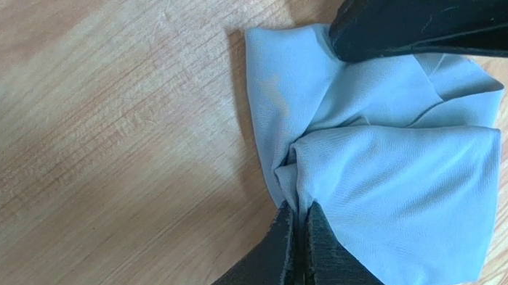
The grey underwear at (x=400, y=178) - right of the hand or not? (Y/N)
Y
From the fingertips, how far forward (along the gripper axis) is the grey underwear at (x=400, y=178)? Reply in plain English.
The remaining forward travel before the fingers are even with the grey underwear at (x=400, y=178) is 1.2 centimeters.
